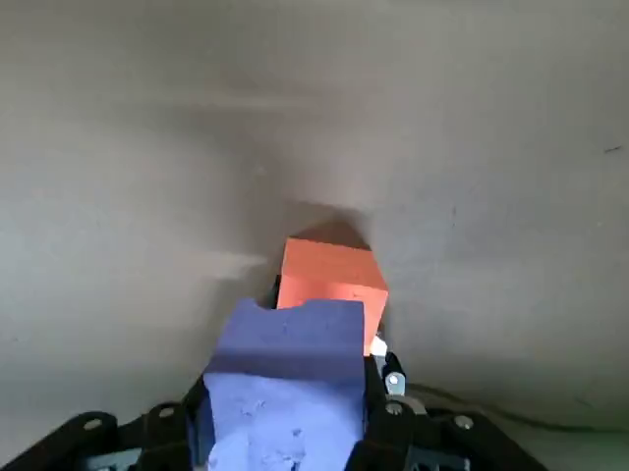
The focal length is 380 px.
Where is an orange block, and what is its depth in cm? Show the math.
Pixel: (329, 275)
Opposite edges: (281, 273), (384, 307)
Span in pixels = √((384 - 281)² + (307 - 273)²) = 108 px
True span ≈ 5.6 cm
Distance from the camera = focal length × true span / span in pixels = 380 × 5.6 / 108 = 19.7 cm
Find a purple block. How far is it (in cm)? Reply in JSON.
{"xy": [285, 378], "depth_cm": 12.5}
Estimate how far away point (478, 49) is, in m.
0.22
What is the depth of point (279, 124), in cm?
23.6
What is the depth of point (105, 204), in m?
0.25
